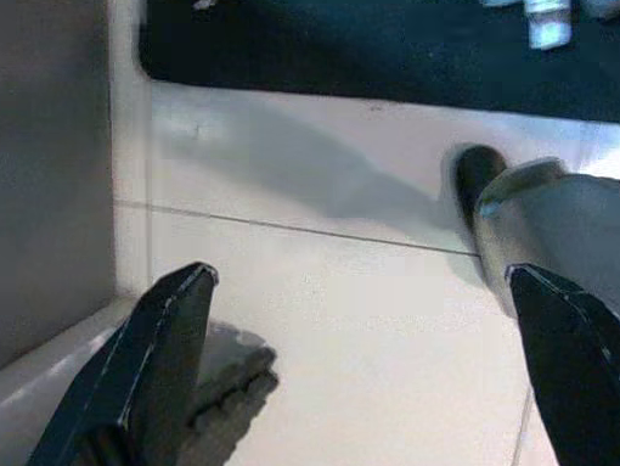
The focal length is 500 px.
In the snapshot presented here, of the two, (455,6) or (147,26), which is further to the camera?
(147,26)

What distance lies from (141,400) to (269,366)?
0.73 m

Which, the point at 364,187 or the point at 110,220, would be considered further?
the point at 110,220

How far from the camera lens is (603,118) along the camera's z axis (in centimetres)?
54.9

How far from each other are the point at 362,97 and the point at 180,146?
27.3 centimetres

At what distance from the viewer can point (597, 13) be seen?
1.694 ft

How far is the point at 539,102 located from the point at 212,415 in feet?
1.90

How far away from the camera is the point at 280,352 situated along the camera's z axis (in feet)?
2.50

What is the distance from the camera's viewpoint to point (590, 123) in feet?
1.82

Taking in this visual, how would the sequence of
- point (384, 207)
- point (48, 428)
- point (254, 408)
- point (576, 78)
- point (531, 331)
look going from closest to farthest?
point (48, 428) < point (531, 331) < point (576, 78) < point (384, 207) < point (254, 408)

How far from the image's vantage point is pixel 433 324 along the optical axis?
0.67 m

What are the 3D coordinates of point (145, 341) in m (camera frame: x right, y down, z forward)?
(-0.026, 0.017, 0.080)

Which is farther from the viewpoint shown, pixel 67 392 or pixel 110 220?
pixel 110 220

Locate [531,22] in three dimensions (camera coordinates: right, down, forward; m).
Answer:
(0.249, -0.237, 0.535)

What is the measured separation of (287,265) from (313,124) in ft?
0.66

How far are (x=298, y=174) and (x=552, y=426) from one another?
604 mm

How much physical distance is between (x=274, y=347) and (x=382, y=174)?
1.032 ft

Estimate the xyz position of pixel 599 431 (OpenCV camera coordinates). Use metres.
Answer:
(0.045, 0.031, 0.076)

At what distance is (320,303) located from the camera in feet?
2.35

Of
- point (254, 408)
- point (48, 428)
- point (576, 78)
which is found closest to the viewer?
point (48, 428)

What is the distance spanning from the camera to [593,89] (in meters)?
0.54

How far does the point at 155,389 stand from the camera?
79 millimetres

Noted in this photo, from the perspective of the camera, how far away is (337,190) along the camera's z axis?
2.202ft
